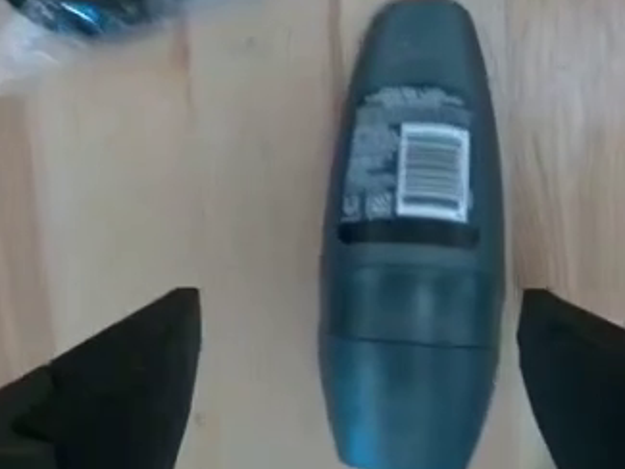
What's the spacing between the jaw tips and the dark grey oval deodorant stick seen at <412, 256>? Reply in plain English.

The gap is 1.3 inches.

